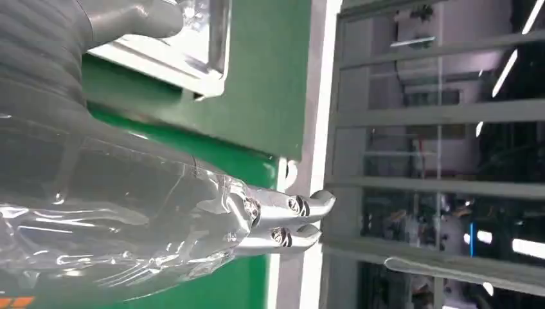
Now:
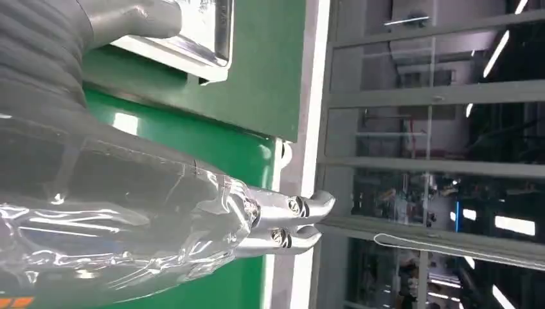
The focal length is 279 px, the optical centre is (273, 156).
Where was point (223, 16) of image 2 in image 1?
[219, 27]
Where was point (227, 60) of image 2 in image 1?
[222, 72]
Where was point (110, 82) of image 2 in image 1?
[100, 96]
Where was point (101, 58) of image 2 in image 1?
[91, 72]
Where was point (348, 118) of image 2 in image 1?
[356, 137]
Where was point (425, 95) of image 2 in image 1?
[433, 114]
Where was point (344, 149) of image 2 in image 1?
[351, 169]
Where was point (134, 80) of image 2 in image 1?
[126, 95]
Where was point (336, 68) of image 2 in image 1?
[342, 88]
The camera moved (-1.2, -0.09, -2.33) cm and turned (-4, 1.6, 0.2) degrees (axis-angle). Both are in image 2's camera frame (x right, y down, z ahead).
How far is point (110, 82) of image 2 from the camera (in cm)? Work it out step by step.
Match in image 1: (100, 96)
Lens distortion: small
Corrected for the turn = (100, 96) rotated by (4, -1.6, -0.2) degrees = (86, 75)
Shift in x = 86 - 110 = -24 px
Pixels from centre = 86 - 273 = -187 px
Depth = (focal length × move right - pixels from centre × move ahead) / shift = (279 × (-1.2) - (-187) × (-2.33)) / (-24) = (-334.8 - 435.71) / (-24) = -770.51 / (-24) = 32.1 cm
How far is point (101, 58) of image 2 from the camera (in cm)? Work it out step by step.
Match in image 1: (91, 72)
Lens distortion: small
Corrected for the turn = (91, 72) rotated by (4, -1.6, -0.2) degrees = (75, 49)
Shift in x = 75 - 101 = -26 px
Pixels from centre = 75 - 273 = -198 px
Depth = (focal length × move right - pixels from centre × move ahead) / shift = (279 × (-1.2) - (-198) × (-2.33)) / (-26) = (-334.8 - 461.34) / (-26) = -796.14 / (-26) = 30.6 cm
